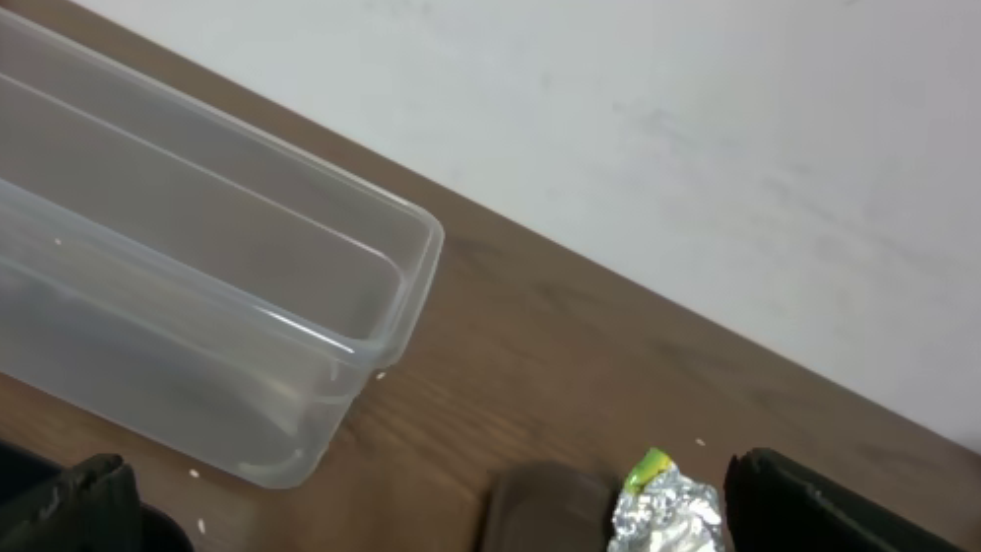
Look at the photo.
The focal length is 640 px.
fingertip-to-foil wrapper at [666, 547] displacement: Right 109 mm; down 172 mm; forward 133 mm.
